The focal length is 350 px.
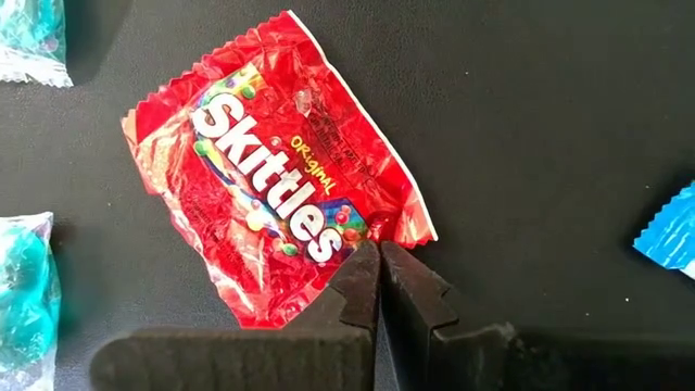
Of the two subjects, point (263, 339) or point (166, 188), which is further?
point (166, 188)

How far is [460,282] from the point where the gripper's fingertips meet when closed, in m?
0.024

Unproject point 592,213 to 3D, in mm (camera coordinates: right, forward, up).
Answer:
(68, 97, -4)

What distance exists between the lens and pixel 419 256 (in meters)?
0.102

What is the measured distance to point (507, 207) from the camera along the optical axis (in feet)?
0.327

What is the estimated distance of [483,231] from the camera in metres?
0.100

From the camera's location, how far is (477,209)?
10.0 centimetres

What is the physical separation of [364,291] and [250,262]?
0.135 ft

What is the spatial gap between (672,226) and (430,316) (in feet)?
0.257

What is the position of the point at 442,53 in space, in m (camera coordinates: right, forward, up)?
(0.026, 0.100, 0.041)

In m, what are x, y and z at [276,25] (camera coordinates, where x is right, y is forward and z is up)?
(-0.021, 0.099, 0.049)

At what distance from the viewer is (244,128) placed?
0.320 feet

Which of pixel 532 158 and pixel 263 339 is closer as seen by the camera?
pixel 263 339

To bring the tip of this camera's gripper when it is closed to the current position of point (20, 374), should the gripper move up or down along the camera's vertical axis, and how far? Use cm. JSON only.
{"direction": "down", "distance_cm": 3.3}

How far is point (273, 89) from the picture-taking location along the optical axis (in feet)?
0.322

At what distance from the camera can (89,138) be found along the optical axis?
109 millimetres

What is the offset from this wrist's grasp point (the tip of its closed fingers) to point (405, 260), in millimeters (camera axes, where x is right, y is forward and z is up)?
(4, -21, 4)

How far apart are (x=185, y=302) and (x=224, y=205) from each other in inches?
1.36

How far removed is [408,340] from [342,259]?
0.031m

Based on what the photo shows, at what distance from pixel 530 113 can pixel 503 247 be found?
3.8 centimetres

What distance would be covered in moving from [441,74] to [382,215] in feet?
0.143

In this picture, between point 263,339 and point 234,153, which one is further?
point 234,153

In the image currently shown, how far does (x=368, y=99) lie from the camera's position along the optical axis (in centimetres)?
10.3

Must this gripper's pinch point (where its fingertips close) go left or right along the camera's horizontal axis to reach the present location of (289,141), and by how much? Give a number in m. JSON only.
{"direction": "left", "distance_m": 0.027}

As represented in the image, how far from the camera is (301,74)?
3.90 inches
